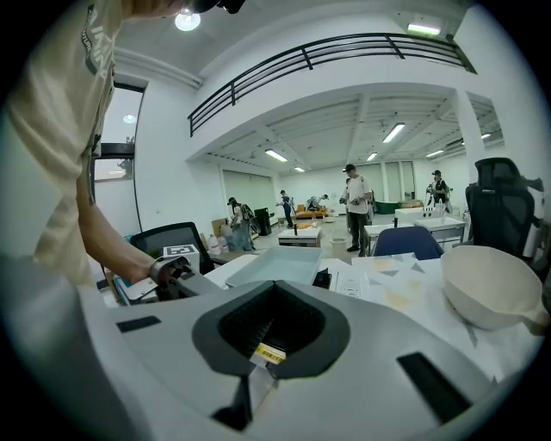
(1) Looking at this photo, what's the depth of the spot at pixel (299, 191)?
1: 7.95 m
2: 11.67 m
3: 5.42 m
4: 3.69 m
Solution: 3
(2) Of the two, the spot at pixel (221, 159) and the spot at pixel (312, 203), which one is farther back?
1: the spot at pixel (312, 203)
2: the spot at pixel (221, 159)
Solution: 1
(3) camera to the spot at pixel (271, 169) distance pls
1: 5.33 m
2: 8.93 m
Solution: 1
